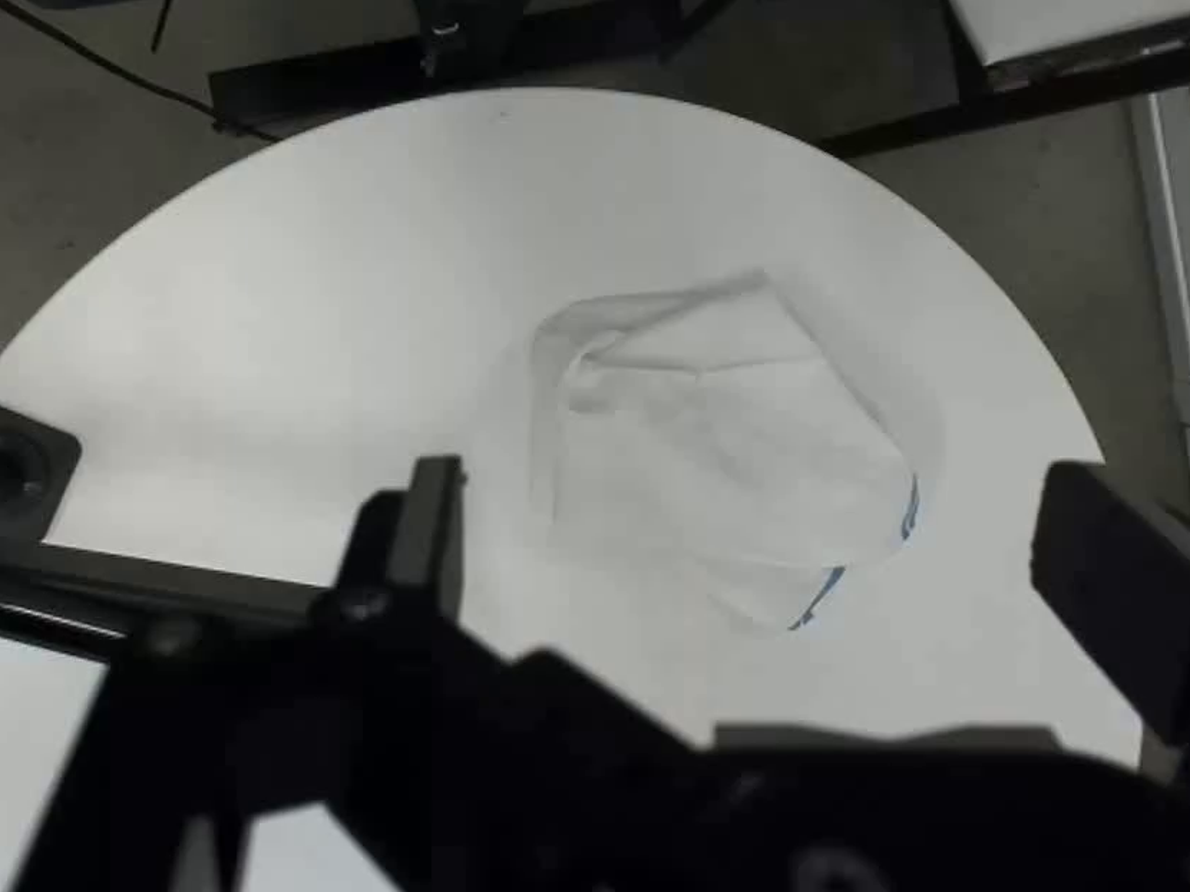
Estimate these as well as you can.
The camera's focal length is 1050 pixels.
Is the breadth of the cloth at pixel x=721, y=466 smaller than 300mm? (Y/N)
Y
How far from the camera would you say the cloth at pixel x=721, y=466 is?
67cm
